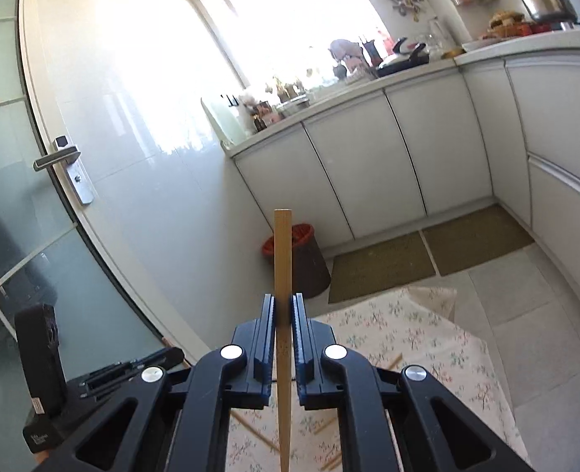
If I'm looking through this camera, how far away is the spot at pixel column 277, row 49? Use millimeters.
1476 mm.

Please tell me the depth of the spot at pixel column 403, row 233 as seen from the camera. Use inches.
50.1 in.

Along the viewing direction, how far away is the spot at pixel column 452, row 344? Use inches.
16.3 in.

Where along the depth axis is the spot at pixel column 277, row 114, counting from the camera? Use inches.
60.0 in.

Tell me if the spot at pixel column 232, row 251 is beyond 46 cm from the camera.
Yep.

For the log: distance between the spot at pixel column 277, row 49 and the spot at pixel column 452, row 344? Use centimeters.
191.9 cm.

